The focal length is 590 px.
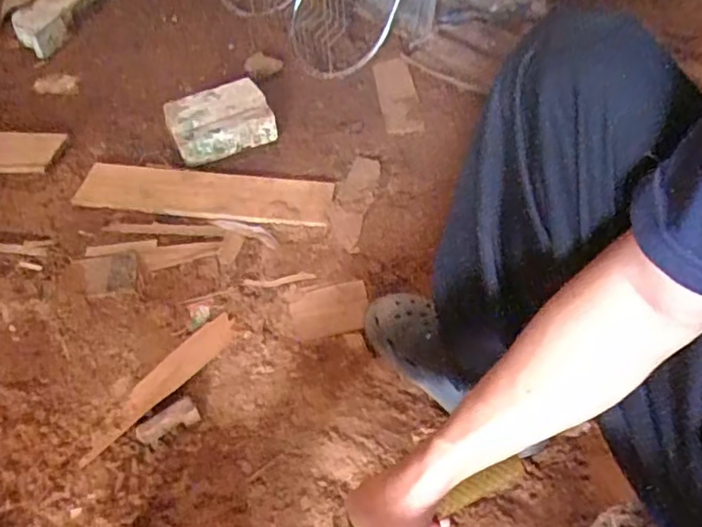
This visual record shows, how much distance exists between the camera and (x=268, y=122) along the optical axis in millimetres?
1017

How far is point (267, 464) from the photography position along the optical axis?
667mm

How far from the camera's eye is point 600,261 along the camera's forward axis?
0.401 metres

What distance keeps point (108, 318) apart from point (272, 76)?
63.9 cm

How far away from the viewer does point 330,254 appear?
89.1 centimetres

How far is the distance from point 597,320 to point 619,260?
41 millimetres

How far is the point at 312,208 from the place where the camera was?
93.3 cm

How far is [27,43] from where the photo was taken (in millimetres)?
1284

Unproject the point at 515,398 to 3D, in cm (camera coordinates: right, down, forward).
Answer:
(11.5, 9.4, 42.5)

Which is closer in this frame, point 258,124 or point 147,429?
point 147,429

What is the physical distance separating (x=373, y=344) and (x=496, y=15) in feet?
3.327

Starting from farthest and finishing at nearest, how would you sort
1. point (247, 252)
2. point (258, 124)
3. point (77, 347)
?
1. point (258, 124)
2. point (247, 252)
3. point (77, 347)

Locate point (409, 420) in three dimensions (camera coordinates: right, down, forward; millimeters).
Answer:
(70, 190, 730)

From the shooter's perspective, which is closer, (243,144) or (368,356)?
(368,356)

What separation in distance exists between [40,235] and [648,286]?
85.0 cm

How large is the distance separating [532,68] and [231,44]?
0.793m

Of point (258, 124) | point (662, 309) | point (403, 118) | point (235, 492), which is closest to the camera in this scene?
point (662, 309)

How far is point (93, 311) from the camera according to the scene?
810mm

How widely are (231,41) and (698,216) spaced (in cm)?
122.7

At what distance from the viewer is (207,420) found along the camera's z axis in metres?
0.700

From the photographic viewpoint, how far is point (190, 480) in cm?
64.4

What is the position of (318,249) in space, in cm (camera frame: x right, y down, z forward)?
(-4.9, -2.1, 89.4)

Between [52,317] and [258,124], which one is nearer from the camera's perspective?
[52,317]
